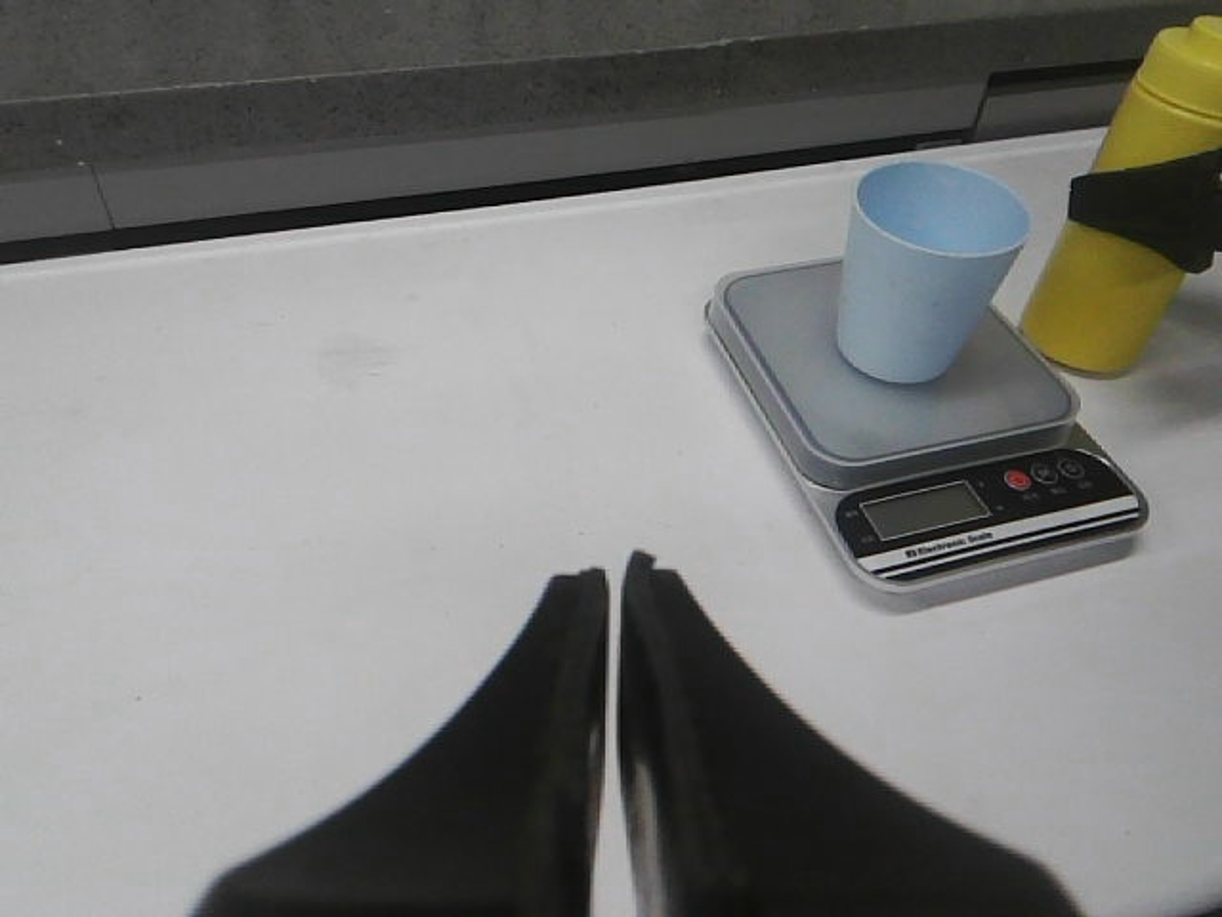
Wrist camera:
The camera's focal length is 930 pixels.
Between the yellow bottle and the blue cup, the greater distance from the camera belongs to the yellow bottle.
The distance from the yellow bottle at (x=1104, y=300) to the blue cup at (x=925, y=272) is 6.0 inches.
A grasp on the blue cup requires a jaw opening of about 2.6 inches.
At full length, the blue cup measures close to 4.0 inches.
